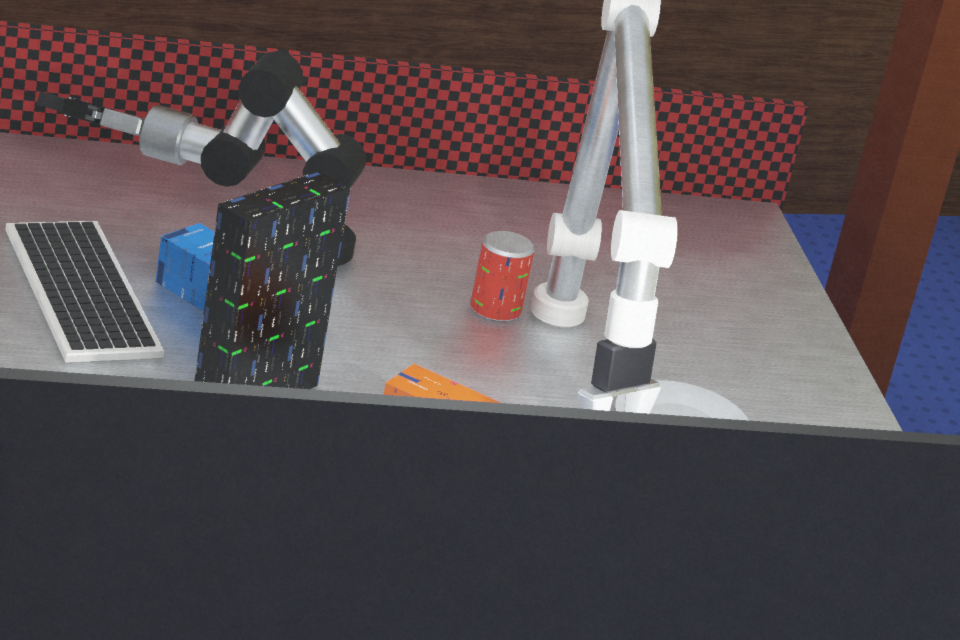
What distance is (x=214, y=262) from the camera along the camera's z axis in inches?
115.66

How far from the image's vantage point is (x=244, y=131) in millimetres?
3366

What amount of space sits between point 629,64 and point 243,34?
2.478 meters

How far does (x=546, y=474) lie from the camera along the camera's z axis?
2.484 metres

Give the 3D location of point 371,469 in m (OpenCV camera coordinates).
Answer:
(-0.111, 0.152, 2.449)

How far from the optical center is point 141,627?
2.505 metres

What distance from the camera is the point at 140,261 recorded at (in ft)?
10.994

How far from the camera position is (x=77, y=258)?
329.2cm

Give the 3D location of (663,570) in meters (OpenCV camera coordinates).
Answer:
(0.196, 0.268, 2.570)

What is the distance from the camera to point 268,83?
3327 mm

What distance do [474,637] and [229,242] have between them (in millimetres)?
623

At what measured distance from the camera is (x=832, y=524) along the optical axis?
8.439 ft

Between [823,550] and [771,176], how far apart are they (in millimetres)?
1367

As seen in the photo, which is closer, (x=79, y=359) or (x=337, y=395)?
(x=337, y=395)

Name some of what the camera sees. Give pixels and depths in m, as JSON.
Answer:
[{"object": "box", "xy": [272, 284], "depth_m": 2.965}, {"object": "keyboard", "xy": [83, 292], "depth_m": 3.213}]

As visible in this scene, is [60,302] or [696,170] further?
[696,170]

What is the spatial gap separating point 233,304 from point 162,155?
53.7cm

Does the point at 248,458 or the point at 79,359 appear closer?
the point at 248,458
